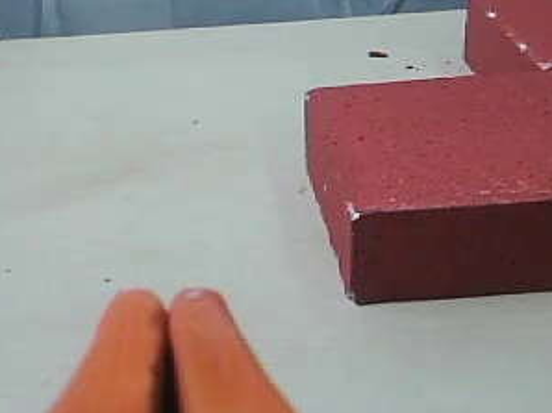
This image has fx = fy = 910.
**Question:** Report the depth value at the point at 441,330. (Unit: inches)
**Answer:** ~16.1 inches.

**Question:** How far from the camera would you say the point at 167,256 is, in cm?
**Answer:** ~45.1 centimetres.

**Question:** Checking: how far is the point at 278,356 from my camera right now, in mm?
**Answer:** ~394 millimetres.

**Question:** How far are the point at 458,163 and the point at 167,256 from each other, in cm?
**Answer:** ~14.4 centimetres.

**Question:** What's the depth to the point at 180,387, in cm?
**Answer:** ~9.5 centimetres.

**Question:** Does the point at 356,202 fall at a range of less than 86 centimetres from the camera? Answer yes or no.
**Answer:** Yes.

